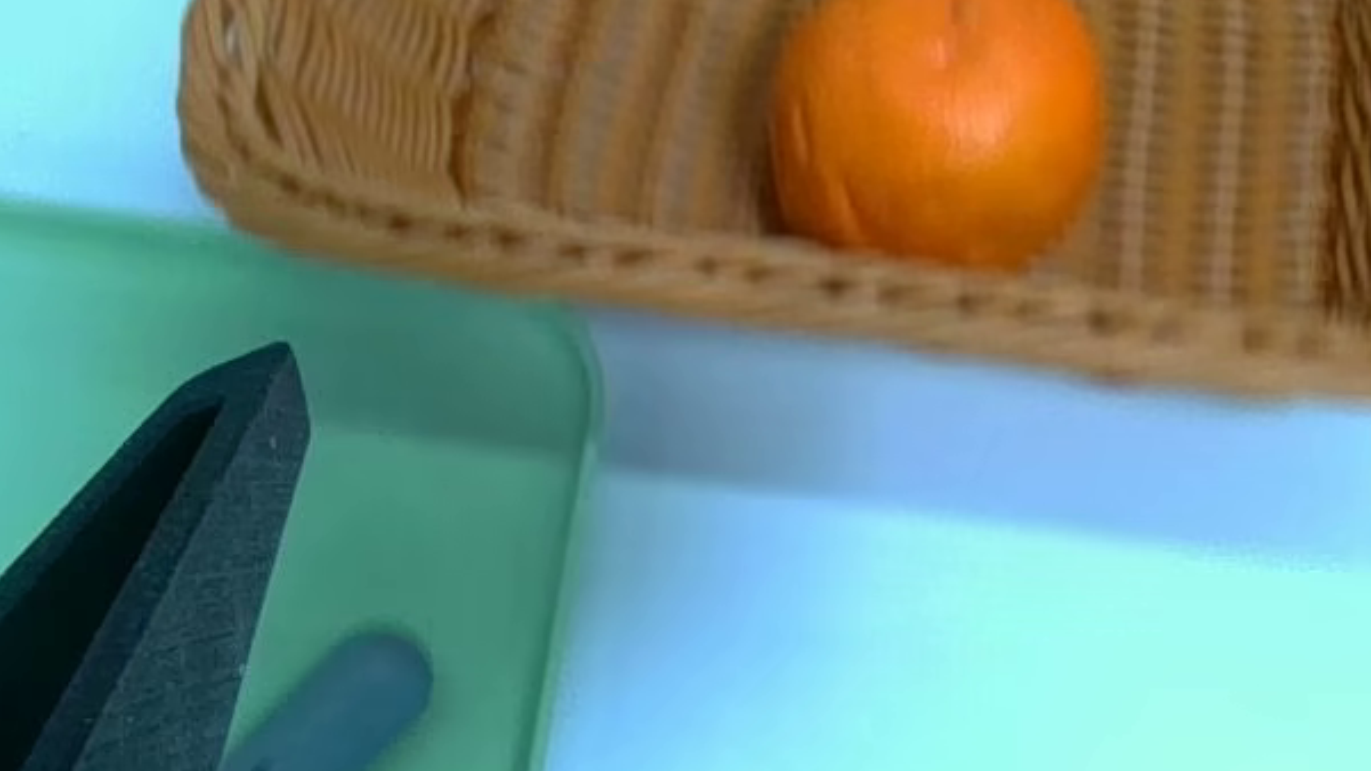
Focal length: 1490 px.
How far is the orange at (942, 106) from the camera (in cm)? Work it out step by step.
Physical size ≈ 7.1 cm
Edge pixels: (769, 106), (1105, 106)
Size in pixels = 1105 − 769 = 336 px
Depth = focal length × physical size / size in pixels = 1490 × 7.1 / 336 = 31.5 cm
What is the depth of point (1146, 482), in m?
0.364
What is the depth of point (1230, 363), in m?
0.281
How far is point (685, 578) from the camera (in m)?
0.349
